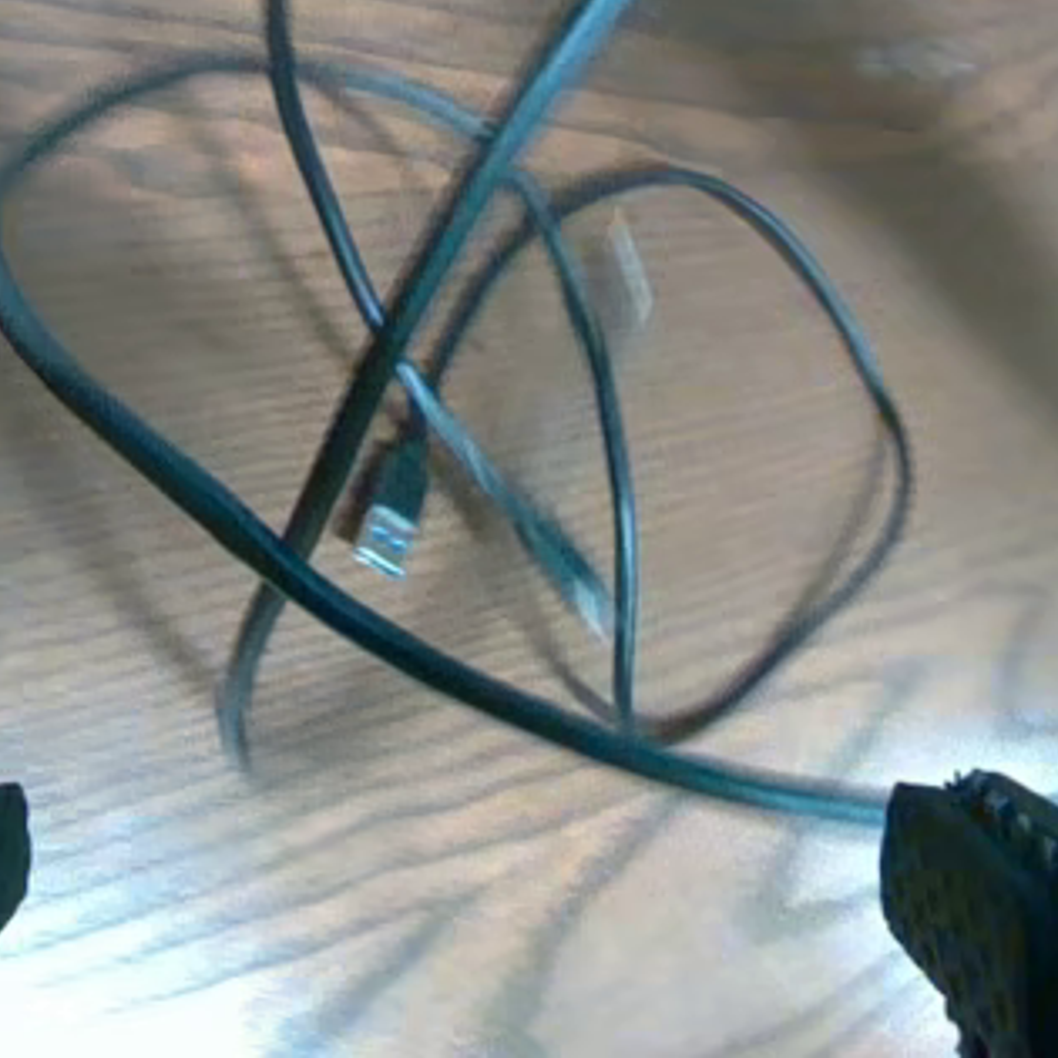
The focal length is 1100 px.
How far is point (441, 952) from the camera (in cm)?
25.9
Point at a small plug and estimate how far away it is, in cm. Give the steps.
Location: (398, 492)
Opposite edges: (377, 569), (409, 439)
Size in pixels = √((409 − 377)² + (569 − 439)²) = 134 px
True size ≈ 3.5 cm
Distance from the camera = focal length × true size ÷ size in pixels = 1100 × 3.5 ÷ 134 = 28.7 cm
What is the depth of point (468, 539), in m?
0.287
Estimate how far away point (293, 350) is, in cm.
27.1
